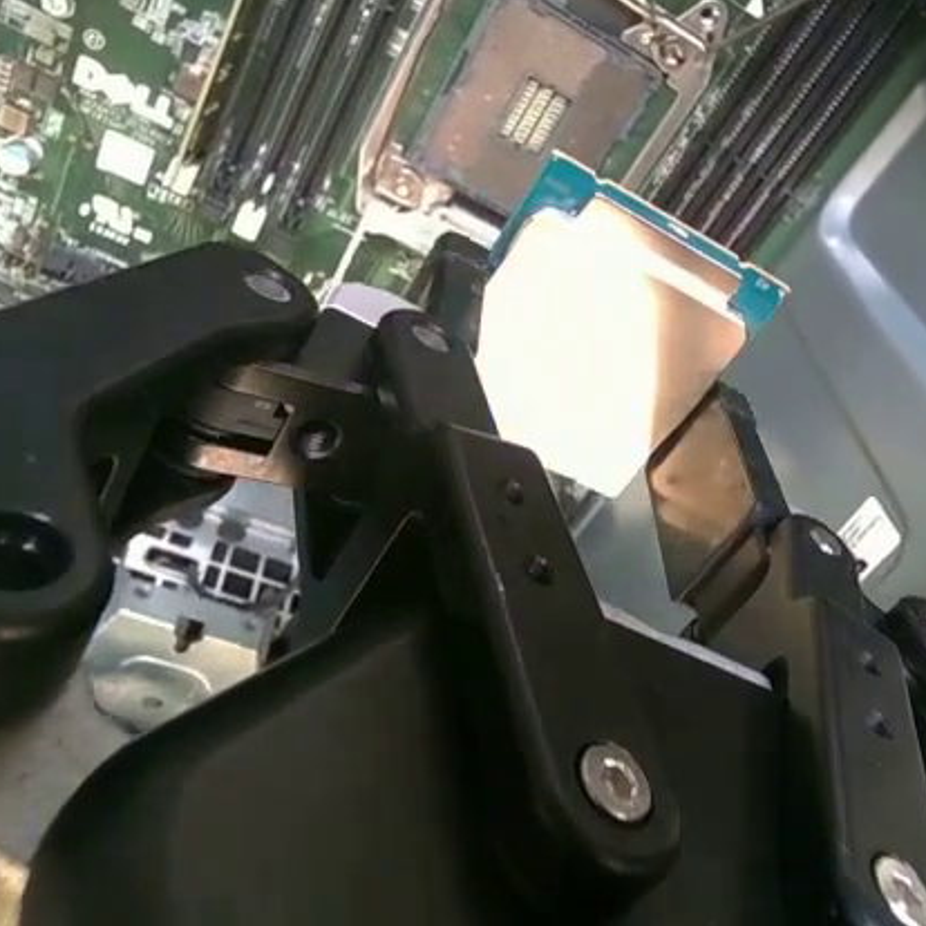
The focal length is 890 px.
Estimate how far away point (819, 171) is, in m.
0.266
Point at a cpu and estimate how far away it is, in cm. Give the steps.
Position in the image: (616, 336)
Edge pixels: (493, 272), (698, 395)
Size in pixels = √((698 - 493)² + (395 - 272)²) = 239 px
Physical size ≈ 4.1 cm
Distance from the camera = focal length × physical size / size in pixels = 890 × 4.1 / 239 = 15.3 cm
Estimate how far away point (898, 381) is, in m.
0.216
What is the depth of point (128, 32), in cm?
23.1
